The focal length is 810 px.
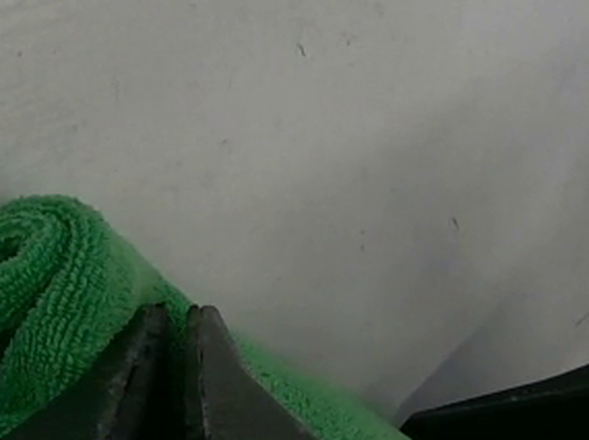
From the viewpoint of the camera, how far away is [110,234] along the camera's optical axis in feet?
0.453

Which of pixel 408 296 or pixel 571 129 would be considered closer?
pixel 408 296

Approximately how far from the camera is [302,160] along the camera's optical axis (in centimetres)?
19.4

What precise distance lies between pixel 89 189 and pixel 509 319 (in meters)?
0.153

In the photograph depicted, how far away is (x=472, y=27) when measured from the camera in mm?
237

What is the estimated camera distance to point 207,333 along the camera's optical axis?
0.408 ft

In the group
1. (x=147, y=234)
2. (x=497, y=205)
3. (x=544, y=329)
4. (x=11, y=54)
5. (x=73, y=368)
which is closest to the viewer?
(x=73, y=368)

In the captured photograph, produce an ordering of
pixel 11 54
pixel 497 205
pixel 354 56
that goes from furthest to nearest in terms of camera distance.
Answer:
pixel 497 205 > pixel 354 56 > pixel 11 54

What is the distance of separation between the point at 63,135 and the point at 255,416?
0.080 meters

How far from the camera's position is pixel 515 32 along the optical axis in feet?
0.825

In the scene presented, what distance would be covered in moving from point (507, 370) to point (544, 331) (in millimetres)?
23

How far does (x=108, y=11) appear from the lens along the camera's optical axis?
15.6 centimetres

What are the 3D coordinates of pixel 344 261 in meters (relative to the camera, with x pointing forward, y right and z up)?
(0.206, 0.012, -0.010)

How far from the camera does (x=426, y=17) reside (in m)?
0.223

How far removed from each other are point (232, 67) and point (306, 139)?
28 millimetres

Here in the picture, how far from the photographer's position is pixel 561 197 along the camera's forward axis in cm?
27.6

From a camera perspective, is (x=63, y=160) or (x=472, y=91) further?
(x=472, y=91)

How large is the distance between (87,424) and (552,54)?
221 millimetres

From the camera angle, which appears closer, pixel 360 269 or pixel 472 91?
pixel 360 269

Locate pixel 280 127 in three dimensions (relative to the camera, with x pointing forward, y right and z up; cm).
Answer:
(18.9, -0.4, 2.2)

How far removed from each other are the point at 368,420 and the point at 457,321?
7.3 cm

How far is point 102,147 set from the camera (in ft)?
0.515

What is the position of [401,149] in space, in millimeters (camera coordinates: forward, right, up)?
(219, 28, 19)
